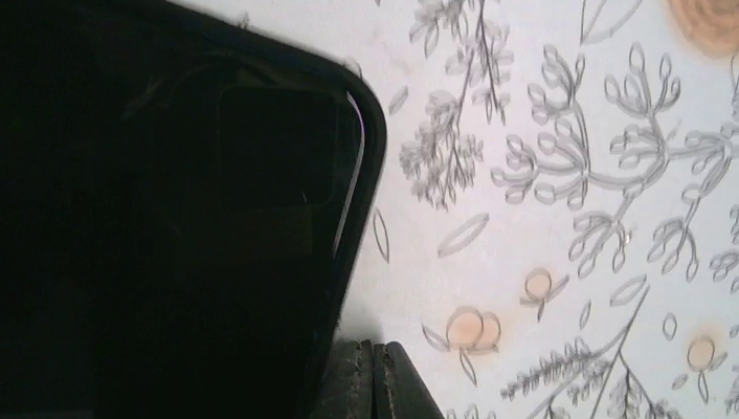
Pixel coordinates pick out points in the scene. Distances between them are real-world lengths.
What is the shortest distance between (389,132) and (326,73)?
0.057 ft

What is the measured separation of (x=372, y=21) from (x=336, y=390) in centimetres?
6.9

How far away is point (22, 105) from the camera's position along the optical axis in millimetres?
77

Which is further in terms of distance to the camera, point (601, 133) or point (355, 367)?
point (601, 133)

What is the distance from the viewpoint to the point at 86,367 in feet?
0.285

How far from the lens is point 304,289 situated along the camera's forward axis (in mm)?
94

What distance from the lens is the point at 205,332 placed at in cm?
9.1

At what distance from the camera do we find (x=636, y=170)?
0.359 ft

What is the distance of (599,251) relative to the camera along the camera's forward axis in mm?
110

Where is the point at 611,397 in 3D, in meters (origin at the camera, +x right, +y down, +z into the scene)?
(0.062, 0.048, 0.116)

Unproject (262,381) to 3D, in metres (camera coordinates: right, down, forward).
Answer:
(-0.023, 0.036, 0.095)

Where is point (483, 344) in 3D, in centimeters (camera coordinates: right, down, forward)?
(2.6, 3.1, 10.5)

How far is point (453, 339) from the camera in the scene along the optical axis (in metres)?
0.103

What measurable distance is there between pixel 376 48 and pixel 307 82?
0.016m

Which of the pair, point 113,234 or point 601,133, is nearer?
point 113,234

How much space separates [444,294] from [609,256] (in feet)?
0.143

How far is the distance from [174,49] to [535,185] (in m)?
0.080

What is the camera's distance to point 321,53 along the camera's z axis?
0.290 ft

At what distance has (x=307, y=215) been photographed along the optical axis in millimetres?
92

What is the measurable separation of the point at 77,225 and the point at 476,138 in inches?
3.18
